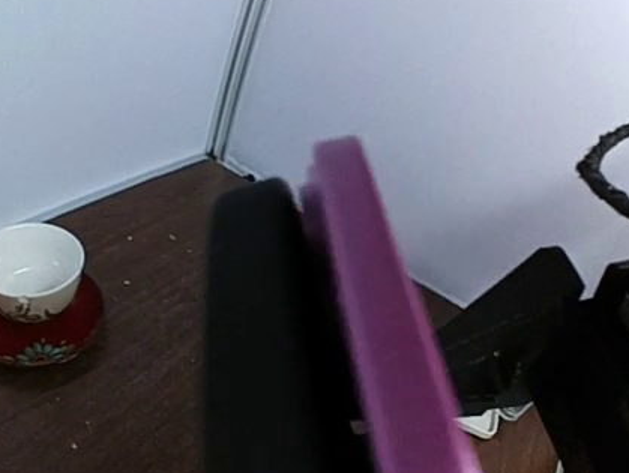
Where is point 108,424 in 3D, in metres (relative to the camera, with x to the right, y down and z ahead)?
(-0.193, 0.169, 0.421)

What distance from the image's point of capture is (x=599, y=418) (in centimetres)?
12.8

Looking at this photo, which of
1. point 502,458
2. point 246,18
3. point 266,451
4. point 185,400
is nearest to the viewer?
point 266,451

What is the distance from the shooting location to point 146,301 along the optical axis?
56.1 centimetres

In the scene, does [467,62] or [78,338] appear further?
[467,62]

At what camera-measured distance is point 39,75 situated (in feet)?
1.76

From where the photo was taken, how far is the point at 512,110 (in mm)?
645

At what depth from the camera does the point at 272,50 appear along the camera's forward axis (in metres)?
0.82

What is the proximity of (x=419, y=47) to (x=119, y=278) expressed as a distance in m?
0.51

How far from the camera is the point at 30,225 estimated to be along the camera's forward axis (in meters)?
0.49

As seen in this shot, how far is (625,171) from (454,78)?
10.79 inches

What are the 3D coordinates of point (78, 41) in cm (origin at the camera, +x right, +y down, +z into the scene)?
(-30.1, -24.1, 56.1)

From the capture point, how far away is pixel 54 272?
1.578ft

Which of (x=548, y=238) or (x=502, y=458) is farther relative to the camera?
(x=548, y=238)

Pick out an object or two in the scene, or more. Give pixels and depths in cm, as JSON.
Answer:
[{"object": "red saucer", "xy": [36, 332], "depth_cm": 46.5}]

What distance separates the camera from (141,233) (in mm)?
658

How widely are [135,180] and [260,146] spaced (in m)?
0.24

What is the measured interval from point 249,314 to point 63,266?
1.585 ft
